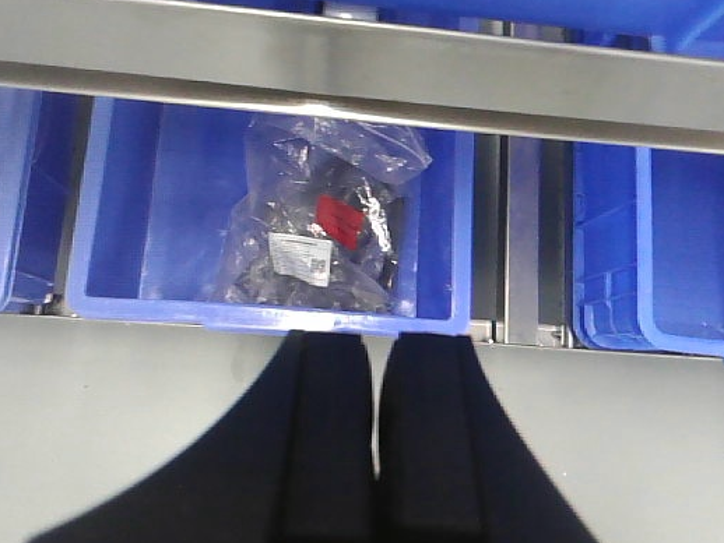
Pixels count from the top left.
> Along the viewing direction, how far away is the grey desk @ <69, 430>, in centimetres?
88.2 cm
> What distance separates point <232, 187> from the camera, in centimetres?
82.5 cm
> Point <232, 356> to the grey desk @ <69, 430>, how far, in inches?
8.6 in
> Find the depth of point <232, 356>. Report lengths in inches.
36.0 in
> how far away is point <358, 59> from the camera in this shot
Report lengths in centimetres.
27.8 cm
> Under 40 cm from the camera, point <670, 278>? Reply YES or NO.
NO
